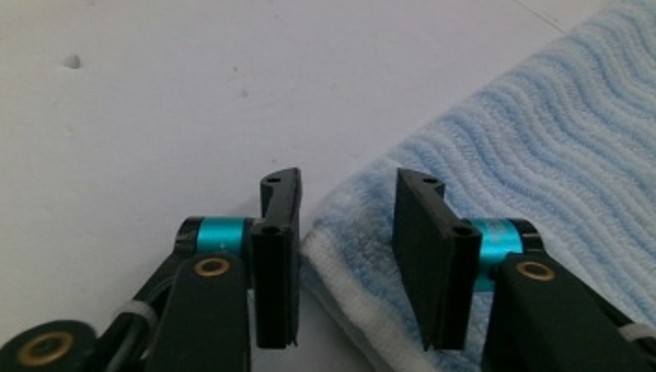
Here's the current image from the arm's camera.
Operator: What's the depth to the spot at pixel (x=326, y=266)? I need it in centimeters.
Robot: 9 centimeters
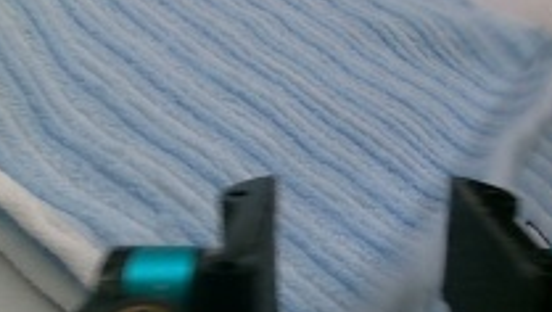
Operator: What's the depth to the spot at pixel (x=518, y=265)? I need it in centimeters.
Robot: 8 centimeters
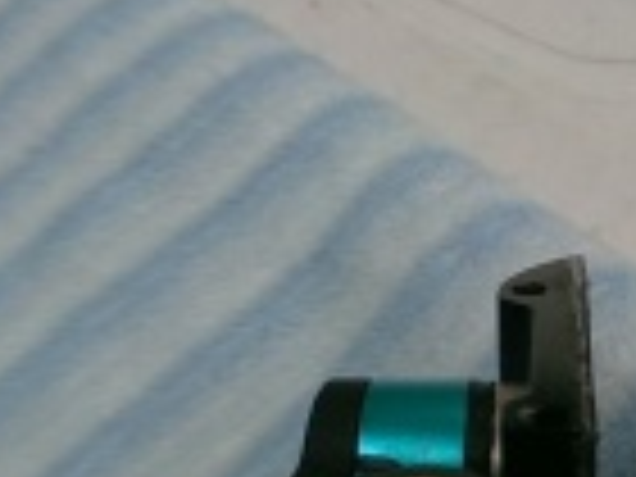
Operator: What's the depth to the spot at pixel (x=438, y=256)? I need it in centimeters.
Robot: 16 centimeters
